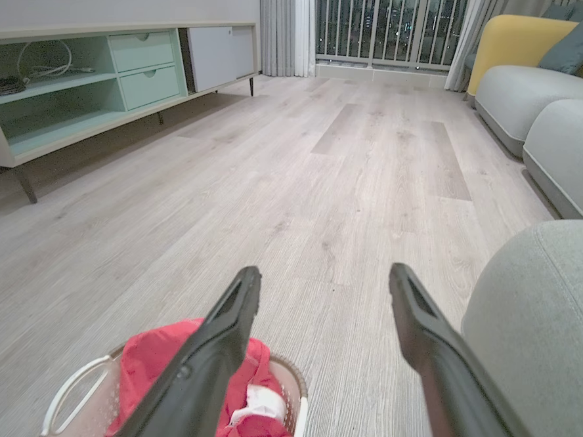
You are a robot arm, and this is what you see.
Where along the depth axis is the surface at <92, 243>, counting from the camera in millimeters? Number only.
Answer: 1006
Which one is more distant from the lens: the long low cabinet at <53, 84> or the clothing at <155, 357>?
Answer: long low cabinet
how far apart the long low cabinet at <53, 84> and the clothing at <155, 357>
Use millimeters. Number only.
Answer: 1103
